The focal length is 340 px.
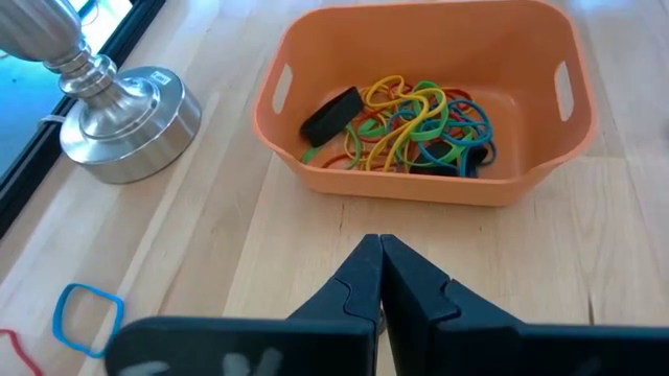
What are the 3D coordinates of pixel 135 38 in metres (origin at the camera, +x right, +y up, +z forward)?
(-0.265, 0.202, 0.439)

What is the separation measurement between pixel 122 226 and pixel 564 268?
0.343 meters

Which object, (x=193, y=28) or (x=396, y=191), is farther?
(x=193, y=28)

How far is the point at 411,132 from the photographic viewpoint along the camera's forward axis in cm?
25.8

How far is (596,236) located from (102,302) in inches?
14.19

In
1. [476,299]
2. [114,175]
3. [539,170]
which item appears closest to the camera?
[476,299]

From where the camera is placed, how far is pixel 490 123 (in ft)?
0.921

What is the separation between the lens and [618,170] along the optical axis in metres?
0.245

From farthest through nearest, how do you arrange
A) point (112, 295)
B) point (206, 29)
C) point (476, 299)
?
point (206, 29)
point (112, 295)
point (476, 299)

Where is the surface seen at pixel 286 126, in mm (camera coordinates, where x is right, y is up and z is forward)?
(-40, 51, 268)

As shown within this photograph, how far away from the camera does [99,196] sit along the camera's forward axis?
314mm

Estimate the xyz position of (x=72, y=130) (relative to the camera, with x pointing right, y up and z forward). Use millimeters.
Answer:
(-248, 58, 314)

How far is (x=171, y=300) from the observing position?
25.1 cm

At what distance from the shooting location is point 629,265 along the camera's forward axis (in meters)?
0.212

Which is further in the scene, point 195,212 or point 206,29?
point 206,29

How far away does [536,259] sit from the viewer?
22.3 centimetres

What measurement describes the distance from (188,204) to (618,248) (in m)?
0.322

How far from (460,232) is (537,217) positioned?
55 mm

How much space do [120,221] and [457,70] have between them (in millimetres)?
321

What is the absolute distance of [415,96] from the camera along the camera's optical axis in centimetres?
27.7

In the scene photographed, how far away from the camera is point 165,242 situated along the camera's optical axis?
0.276 metres

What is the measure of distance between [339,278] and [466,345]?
1.31 inches

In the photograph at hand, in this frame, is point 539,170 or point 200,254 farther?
point 200,254
